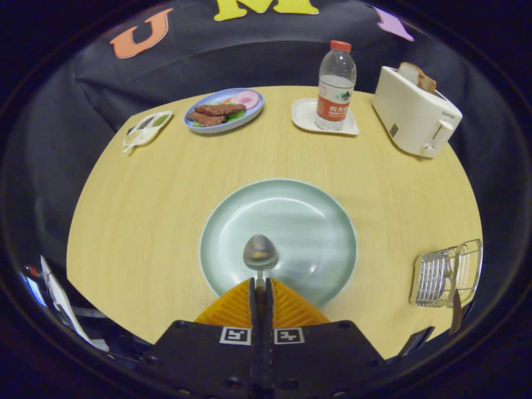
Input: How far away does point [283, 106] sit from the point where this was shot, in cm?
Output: 39.6 cm.
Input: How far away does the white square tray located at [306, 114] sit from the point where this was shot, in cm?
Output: 36.4 cm.
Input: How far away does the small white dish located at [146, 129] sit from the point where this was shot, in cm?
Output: 40.3 cm.
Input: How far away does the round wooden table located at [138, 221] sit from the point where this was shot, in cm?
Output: 28.4 cm.
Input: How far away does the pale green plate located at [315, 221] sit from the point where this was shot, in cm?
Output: 24.2 cm.
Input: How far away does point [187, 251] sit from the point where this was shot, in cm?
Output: 24.8 cm.
